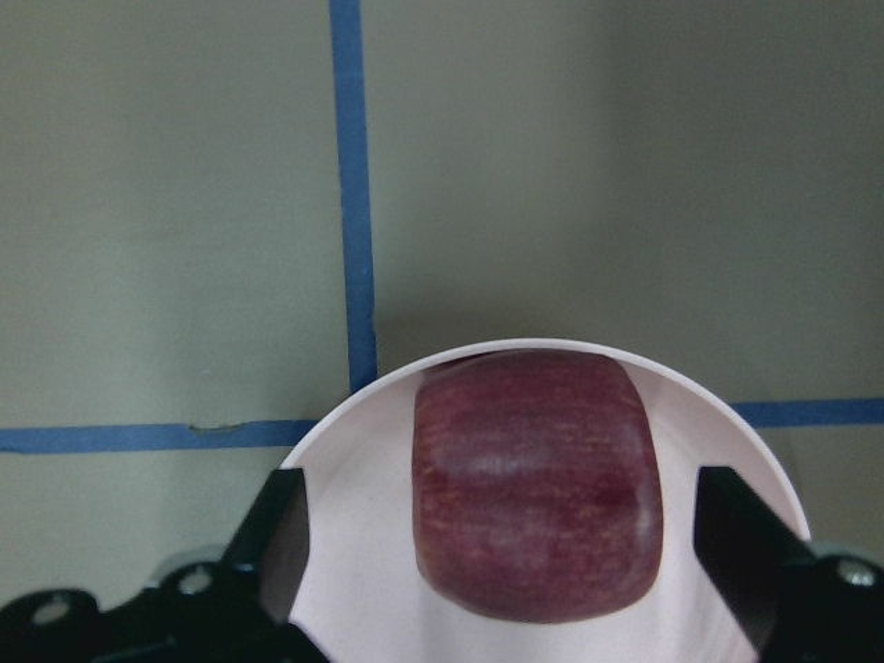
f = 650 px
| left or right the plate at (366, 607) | left |
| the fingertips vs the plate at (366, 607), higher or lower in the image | higher |
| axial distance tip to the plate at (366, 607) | 0.06 m |
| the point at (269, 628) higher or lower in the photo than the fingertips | lower |
